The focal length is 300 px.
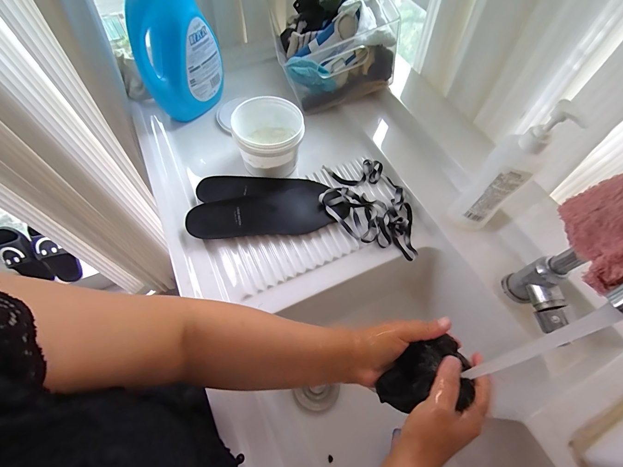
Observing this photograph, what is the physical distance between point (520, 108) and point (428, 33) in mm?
255

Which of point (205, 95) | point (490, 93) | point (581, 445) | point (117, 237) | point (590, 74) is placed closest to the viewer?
point (581, 445)

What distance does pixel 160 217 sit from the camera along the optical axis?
766mm

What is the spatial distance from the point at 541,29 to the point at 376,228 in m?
0.370

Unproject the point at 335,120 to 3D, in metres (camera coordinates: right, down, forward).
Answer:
(0.057, -0.268, 0.703)

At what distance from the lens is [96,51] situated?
2.354 feet

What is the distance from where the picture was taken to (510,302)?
464 mm

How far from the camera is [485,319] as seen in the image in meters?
0.485

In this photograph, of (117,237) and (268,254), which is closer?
(268,254)

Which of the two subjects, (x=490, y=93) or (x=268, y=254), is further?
(x=490, y=93)

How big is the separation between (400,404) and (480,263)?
0.959 ft

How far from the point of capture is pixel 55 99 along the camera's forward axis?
1.937 feet

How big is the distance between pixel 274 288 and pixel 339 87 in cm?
45.3

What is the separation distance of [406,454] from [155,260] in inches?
37.14

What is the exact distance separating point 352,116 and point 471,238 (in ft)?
1.260

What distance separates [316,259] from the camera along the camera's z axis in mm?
500

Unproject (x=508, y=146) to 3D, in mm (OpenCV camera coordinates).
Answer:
(260, -116, 391)

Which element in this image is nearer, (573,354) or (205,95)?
(573,354)

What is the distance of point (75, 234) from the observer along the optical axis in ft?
2.772

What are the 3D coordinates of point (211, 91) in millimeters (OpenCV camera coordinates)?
(-217, -311, 646)

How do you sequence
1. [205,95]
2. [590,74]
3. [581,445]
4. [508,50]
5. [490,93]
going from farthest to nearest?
[205,95]
[490,93]
[508,50]
[590,74]
[581,445]

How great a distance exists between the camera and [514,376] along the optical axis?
17.23 inches

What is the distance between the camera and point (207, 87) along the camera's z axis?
62.9 centimetres
